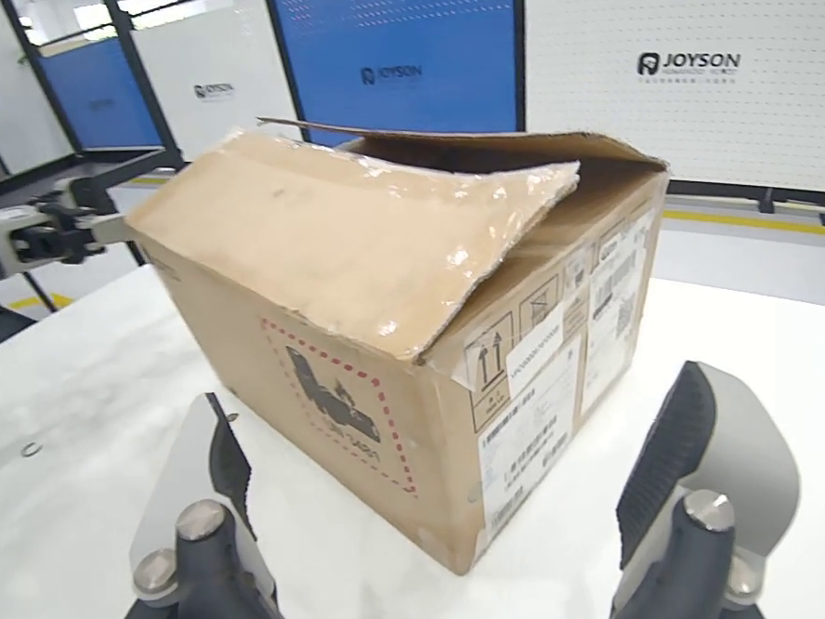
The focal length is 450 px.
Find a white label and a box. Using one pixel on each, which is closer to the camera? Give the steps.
White label: at (525, 438), depth ≈ 26.7 cm
Box: at (425, 308), depth ≈ 17.9 cm
Compare the depths: 17.9 < 26.7
Closer: box
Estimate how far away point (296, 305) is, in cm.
20.5
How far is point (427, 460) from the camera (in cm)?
21.2
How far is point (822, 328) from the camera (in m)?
0.406
